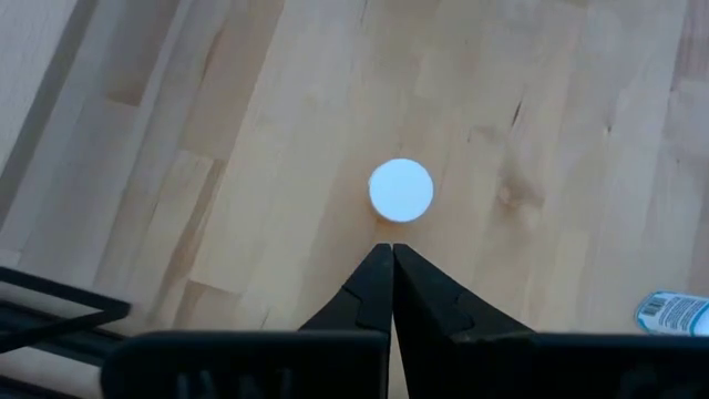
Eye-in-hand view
The side of the image the white bottle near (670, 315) must move toward to reach the white cap near (400, 181) is the left.
Along the image's vertical axis, the white bottle is displaced from the white cap near (400, 181) in this direction: down.
